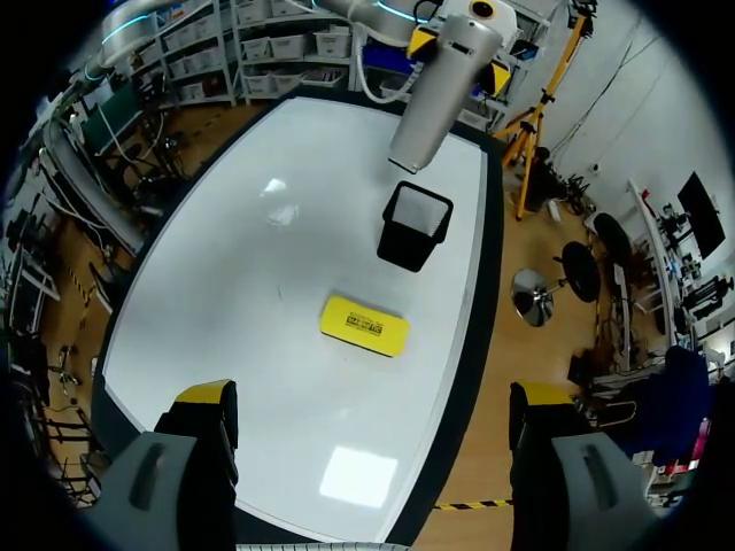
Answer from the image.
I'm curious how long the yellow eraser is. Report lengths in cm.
About 10.9 centimeters, I think.

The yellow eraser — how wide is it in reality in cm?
The yellow eraser: about 4.8 centimeters.

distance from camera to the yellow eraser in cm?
The yellow eraser sits about 29.9 centimeters away.

